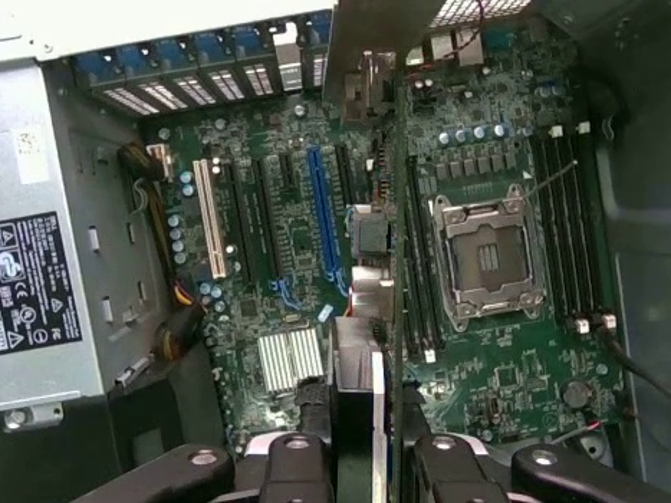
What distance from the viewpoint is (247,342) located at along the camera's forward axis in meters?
0.419

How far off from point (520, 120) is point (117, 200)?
0.940ft

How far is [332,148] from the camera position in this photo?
41.1 cm

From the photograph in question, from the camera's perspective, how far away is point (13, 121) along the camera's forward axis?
0.263 metres

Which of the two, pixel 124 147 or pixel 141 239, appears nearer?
pixel 124 147

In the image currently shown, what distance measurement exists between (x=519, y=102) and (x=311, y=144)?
156mm

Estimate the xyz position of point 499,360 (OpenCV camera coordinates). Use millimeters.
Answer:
(123, 81, 427)

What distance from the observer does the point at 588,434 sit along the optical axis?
446 mm

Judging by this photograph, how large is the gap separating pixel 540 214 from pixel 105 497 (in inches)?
15.19

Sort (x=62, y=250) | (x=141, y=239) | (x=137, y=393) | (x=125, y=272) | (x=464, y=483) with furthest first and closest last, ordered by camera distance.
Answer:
(x=141, y=239)
(x=125, y=272)
(x=137, y=393)
(x=62, y=250)
(x=464, y=483)

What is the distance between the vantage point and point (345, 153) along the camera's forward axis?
0.406 m

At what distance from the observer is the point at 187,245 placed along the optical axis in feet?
1.344

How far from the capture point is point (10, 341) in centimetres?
27.0

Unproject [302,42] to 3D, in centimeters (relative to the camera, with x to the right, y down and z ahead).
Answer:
(-1.8, -11.2, 30.0)

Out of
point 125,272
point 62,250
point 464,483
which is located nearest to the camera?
point 464,483

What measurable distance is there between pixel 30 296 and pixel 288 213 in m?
0.189

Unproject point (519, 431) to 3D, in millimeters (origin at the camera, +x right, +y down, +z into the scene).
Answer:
(139, 136, 432)

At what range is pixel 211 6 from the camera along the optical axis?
258 millimetres

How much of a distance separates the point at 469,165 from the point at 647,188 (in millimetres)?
116

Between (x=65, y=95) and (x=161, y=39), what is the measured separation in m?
0.062

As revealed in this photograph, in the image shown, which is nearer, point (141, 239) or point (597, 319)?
point (141, 239)

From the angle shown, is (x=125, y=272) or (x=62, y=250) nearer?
(x=62, y=250)

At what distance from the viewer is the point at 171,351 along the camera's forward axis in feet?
1.142
